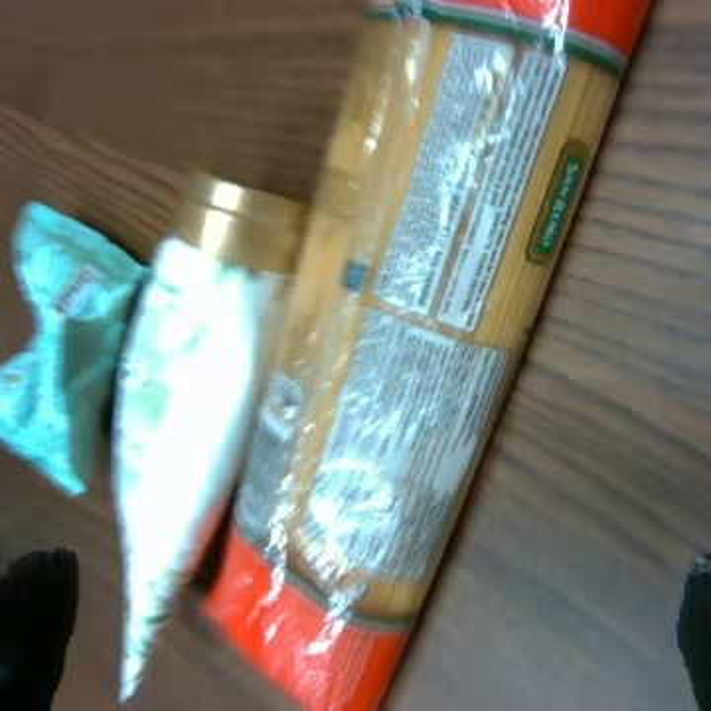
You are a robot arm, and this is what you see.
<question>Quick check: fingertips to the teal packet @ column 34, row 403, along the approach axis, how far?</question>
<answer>8.2 inches</answer>
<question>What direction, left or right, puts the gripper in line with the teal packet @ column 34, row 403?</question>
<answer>left</answer>
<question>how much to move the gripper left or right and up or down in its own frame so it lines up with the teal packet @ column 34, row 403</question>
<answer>6.7 inches left; 3.3 inches down</answer>
